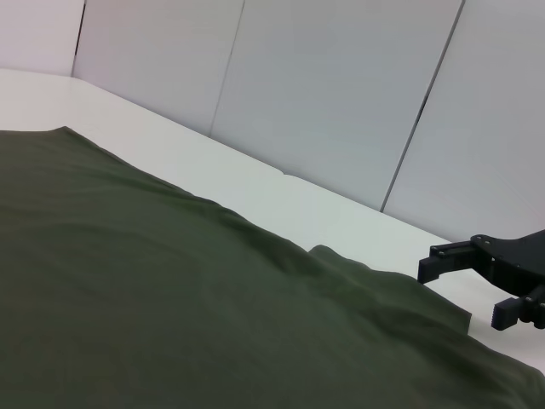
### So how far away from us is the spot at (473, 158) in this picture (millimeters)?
810 mm

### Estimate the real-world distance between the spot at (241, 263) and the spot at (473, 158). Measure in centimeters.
47.9 cm

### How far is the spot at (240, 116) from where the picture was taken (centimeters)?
100.1 cm

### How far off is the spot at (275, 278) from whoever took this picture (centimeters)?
49.3 cm

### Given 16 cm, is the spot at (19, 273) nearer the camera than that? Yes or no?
no

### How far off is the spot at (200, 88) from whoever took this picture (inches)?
40.8 in

